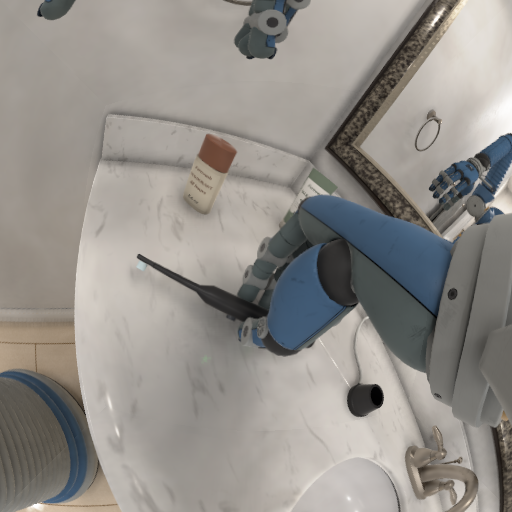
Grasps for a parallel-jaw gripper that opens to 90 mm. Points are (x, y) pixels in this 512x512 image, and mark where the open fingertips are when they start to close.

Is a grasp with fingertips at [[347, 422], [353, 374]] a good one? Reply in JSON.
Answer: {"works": false, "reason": "slips"}

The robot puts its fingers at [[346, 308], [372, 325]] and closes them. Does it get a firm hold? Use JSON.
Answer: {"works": false, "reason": "slips"}

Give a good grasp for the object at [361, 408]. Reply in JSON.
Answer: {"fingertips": [[352, 423], [368, 381]]}

